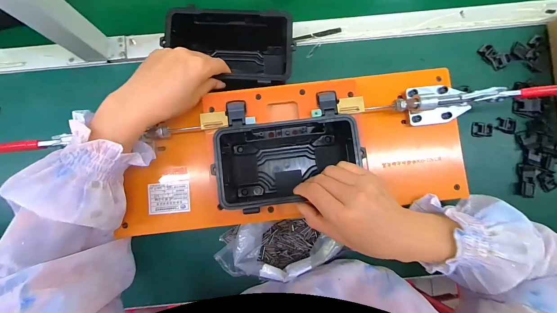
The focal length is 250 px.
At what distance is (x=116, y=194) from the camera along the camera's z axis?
0.288 metres

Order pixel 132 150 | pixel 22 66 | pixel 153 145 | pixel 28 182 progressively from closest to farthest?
pixel 28 182 → pixel 132 150 → pixel 153 145 → pixel 22 66

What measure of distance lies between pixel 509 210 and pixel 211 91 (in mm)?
399

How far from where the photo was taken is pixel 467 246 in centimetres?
26.7

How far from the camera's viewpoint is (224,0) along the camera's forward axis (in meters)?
0.958

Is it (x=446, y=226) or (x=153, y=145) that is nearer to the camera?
(x=446, y=226)

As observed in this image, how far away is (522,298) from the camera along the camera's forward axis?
0.859 ft

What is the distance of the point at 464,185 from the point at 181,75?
0.379m

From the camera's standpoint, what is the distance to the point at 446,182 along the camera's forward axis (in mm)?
337

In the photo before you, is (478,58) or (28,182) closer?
(28,182)

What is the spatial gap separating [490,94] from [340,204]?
0.235 metres

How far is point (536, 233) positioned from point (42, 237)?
0.513 m

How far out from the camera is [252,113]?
31.6 centimetres

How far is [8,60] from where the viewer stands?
0.428m

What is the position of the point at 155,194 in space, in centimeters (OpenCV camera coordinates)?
(-16.1, 5.0, 33.1)

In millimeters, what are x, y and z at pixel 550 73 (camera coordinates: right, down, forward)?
(454, -139, 421)

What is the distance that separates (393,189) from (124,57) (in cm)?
47.2

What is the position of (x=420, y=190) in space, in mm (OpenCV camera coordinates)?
(190, 46, 337)

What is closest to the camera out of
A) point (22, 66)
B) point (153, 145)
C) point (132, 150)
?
point (132, 150)

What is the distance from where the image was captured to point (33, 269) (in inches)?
9.60

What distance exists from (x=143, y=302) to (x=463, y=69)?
2.080 feet

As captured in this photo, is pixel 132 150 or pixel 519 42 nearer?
pixel 132 150

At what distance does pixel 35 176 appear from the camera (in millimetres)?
246
